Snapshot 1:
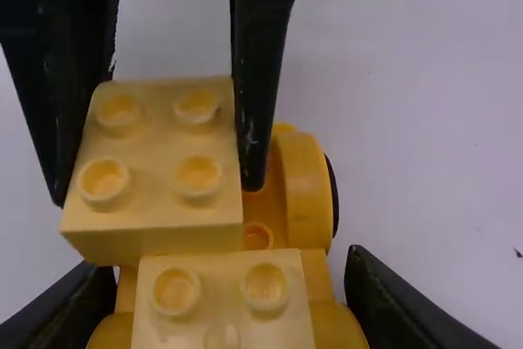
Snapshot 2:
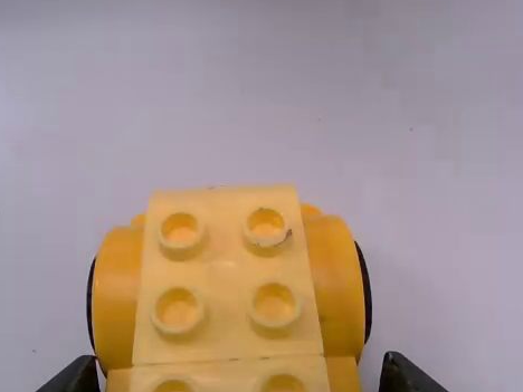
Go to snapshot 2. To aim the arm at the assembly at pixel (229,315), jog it 0.002 meters left and 0.027 meters up.
